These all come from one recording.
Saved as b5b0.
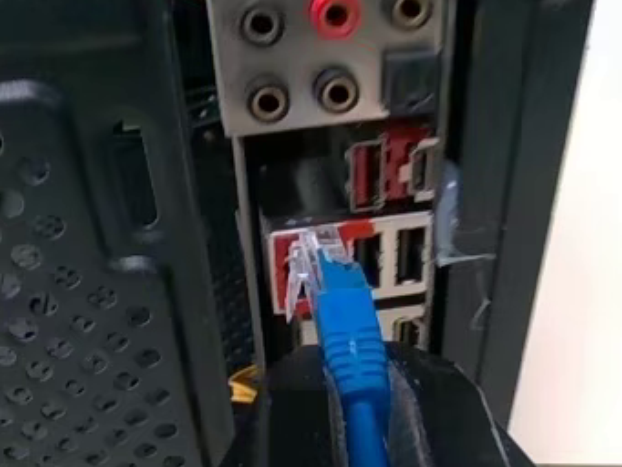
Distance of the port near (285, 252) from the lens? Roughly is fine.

0.14 meters.

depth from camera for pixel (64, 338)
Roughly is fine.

0.13 meters.

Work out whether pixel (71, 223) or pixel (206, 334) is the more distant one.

Pixel (206, 334).

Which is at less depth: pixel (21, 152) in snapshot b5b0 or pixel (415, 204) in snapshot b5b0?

Pixel (21, 152) in snapshot b5b0.

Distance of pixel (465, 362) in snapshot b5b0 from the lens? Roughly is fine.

0.16 meters.

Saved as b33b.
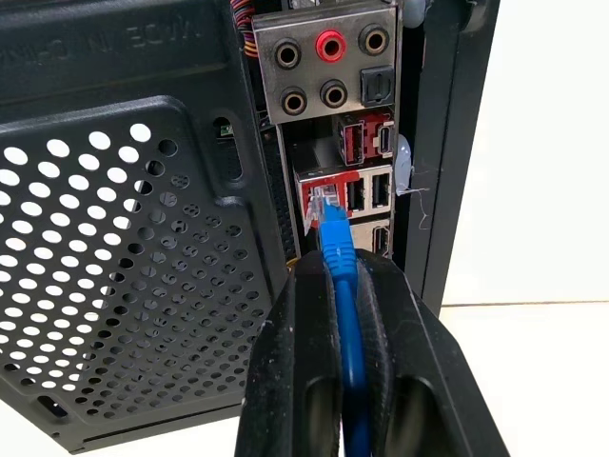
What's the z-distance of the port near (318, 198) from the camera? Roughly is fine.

0.13 meters.

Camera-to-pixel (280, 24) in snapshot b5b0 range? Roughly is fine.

0.11 meters.

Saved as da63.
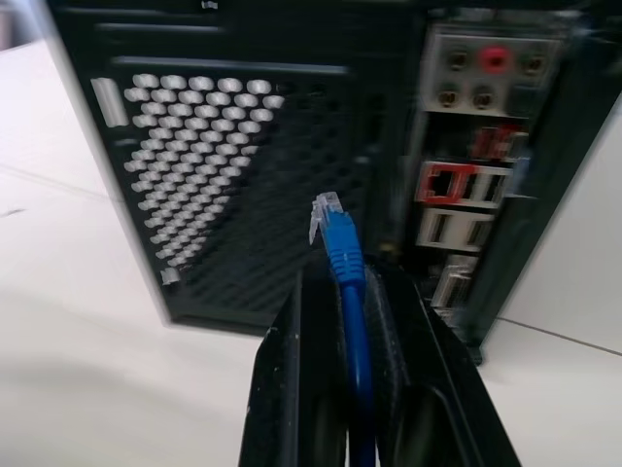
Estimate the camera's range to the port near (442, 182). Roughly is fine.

0.16 meters.

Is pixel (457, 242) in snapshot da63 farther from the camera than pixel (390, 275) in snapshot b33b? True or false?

True.

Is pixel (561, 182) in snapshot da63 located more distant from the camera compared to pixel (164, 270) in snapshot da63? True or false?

False.

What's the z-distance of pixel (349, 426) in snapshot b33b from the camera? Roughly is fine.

0.07 meters.

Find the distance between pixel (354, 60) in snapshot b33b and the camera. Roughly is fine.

0.10 meters.

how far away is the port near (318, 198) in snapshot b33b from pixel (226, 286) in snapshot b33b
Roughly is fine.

0.05 meters.

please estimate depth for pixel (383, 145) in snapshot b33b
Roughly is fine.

0.12 meters.

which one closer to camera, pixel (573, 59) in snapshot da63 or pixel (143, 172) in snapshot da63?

Pixel (573, 59) in snapshot da63.

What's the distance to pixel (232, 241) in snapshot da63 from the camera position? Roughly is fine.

0.20 meters.

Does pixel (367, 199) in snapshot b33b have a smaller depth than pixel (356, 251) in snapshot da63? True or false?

False.

